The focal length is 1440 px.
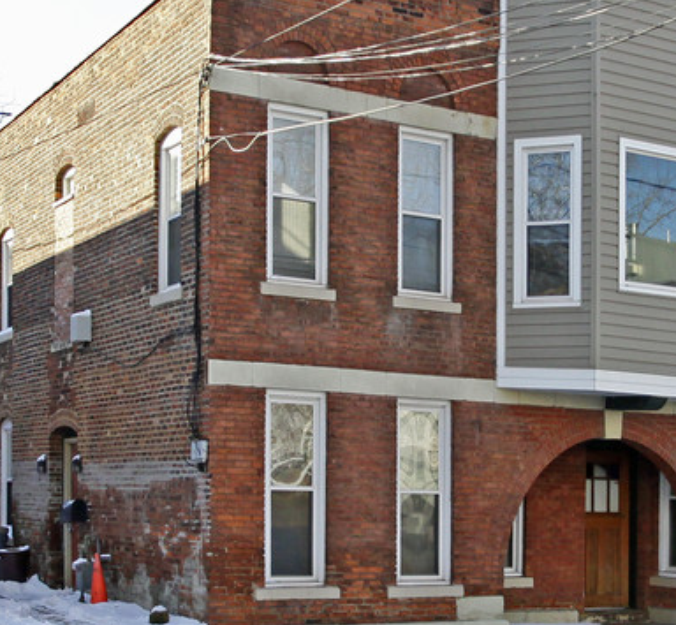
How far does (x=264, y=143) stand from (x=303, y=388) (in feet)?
8.79

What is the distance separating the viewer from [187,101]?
15.9 meters

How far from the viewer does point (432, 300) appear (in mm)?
16631

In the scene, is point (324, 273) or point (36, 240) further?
point (36, 240)

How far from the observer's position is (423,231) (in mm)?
16820

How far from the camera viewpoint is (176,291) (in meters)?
15.8

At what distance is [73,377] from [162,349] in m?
3.17

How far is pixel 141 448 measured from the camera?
54.6ft

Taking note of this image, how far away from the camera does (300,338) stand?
1572 centimetres

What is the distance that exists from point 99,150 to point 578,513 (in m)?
7.75

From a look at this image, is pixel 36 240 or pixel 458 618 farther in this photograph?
pixel 36 240

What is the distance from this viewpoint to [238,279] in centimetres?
1534

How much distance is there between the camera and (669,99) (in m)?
17.7

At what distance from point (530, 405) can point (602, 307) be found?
148 cm

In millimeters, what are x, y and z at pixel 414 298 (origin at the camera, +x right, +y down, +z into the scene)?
(878, -163, 16512)

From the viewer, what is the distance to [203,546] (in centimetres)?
1501

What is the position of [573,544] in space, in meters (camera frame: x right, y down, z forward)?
(3.04, 3.00, 18.64)

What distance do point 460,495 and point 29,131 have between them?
29.4ft

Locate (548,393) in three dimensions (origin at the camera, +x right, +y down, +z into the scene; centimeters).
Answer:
(252, 97, 1725)

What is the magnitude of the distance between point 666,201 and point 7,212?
10.2 m

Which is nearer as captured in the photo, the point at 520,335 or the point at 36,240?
the point at 520,335
